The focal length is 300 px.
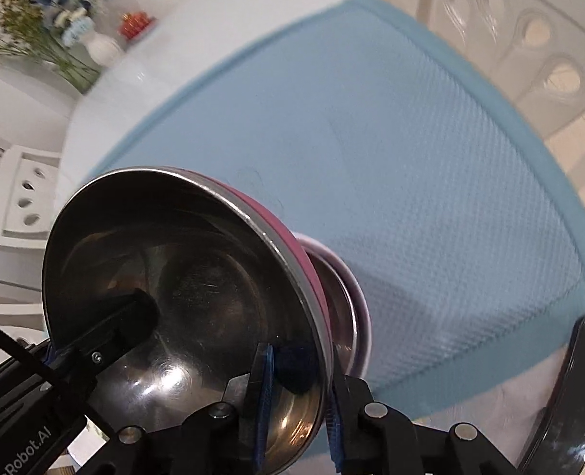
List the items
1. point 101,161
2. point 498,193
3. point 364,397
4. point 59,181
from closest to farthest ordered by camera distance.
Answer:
point 364,397
point 498,193
point 101,161
point 59,181

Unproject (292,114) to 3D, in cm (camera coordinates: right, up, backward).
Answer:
(0.0, 13.2, -29.7)

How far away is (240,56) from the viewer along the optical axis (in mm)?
370

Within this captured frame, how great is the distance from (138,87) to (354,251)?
57.9 cm

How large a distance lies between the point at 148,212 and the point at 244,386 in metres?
0.088

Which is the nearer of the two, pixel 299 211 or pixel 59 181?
pixel 299 211

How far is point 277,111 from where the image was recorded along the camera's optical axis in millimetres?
307

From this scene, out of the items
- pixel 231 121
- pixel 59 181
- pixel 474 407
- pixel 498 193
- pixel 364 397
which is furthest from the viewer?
pixel 59 181

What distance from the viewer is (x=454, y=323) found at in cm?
18.9

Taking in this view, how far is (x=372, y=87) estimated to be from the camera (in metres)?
0.273

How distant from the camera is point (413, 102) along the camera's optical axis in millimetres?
252

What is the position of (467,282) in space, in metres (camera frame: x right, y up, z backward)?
(0.133, -0.030, -0.194)

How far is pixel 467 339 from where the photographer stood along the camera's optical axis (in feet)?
0.596

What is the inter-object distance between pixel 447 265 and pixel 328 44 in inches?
11.65

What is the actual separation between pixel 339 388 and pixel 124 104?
25.76 inches

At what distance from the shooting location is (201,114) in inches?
13.97

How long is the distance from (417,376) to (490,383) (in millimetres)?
61

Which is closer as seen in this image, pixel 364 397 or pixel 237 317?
pixel 364 397

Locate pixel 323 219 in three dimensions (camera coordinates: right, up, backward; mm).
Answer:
(27, 16, -251)

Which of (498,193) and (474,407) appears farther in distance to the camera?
(498,193)

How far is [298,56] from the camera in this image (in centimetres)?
32.5

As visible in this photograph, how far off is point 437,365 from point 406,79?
272mm

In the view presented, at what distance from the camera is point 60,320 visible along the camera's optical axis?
0.119 m
